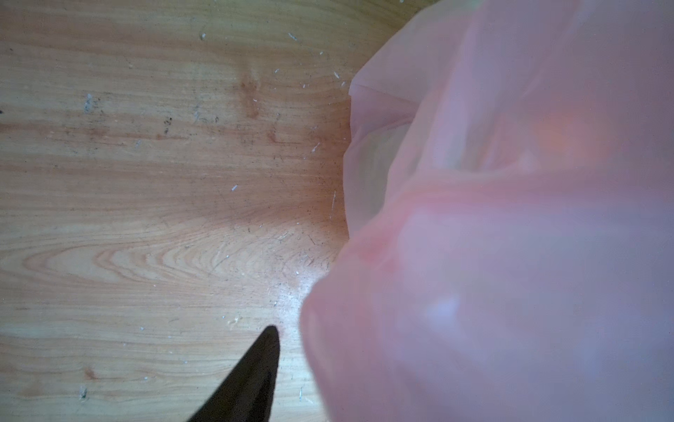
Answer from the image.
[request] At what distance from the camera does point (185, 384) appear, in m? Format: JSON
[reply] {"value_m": 0.188}
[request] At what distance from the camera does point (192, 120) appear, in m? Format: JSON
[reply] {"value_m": 0.168}
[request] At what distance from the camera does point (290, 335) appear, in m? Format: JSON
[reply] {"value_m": 0.194}
